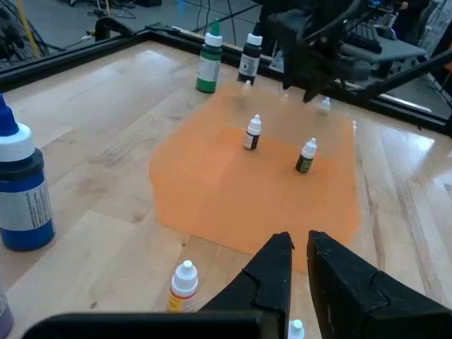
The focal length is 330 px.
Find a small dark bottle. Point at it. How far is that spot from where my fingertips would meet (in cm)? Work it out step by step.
Where the fingertips would meet: at (296, 240), depth ≈ 11.0 cm
Small dark bottle: at (249, 63), depth ≈ 63.2 cm
Ahead = object depth - fingertip depth = 63.2 - 11.0 = 52.2 cm
Right of the fingertips ≈ -4.4 cm
Down from the fingertips ≈ -25.3 cm
Distance = √(ahead² + right² + down²) = √(52.2² + (-4.4)² + (-25.3)²) = 58.2 cm
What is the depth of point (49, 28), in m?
2.945
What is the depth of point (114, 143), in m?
0.386
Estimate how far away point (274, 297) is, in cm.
6.2
